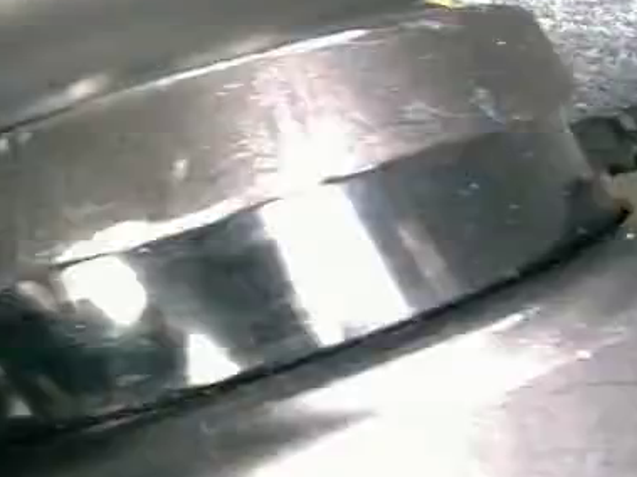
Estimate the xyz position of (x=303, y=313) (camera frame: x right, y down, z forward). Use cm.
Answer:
(-0.2, 0.7, 7.4)

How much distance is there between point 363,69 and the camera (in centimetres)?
7.7

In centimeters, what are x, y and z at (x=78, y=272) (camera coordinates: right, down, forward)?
(-2.4, 0.4, 7.0)

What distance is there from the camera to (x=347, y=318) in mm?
76

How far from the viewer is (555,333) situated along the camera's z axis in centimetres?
7.7

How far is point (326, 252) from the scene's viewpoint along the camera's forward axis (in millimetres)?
75

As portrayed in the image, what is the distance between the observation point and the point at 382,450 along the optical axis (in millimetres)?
69

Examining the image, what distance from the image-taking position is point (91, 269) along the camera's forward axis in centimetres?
7.0

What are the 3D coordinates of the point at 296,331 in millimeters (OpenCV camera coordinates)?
(-3, 9, 74)

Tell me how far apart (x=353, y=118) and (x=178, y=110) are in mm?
18

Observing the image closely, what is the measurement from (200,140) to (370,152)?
18 mm

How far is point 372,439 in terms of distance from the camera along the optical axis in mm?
69

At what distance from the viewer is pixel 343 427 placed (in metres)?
0.069

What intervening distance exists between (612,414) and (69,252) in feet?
0.181

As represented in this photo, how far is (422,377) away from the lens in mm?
73

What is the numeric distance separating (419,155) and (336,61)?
0.013 m
